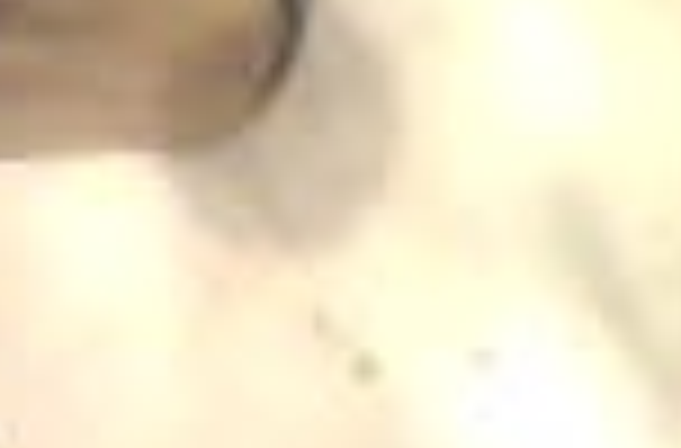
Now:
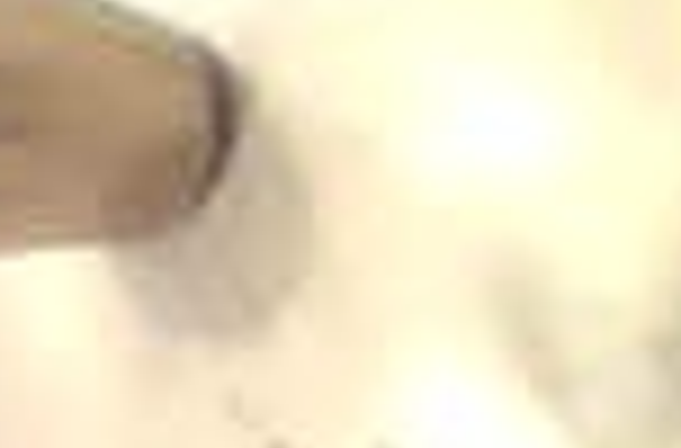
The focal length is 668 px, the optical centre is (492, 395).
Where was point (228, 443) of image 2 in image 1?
[311, 361]
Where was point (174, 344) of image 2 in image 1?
[248, 258]
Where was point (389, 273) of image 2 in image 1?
[477, 168]
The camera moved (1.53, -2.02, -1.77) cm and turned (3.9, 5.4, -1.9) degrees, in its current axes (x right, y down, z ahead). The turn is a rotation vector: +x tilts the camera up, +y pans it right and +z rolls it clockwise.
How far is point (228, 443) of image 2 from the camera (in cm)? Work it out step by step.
Same point in image 1: (311, 361)
Lens distortion: too large to triangulate
Depth by eye ≈ 29.9 cm
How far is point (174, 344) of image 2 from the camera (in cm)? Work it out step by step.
Same point in image 1: (248, 258)
Lens distortion: too large to triangulate
Depth by eye ≈ 29.3 cm
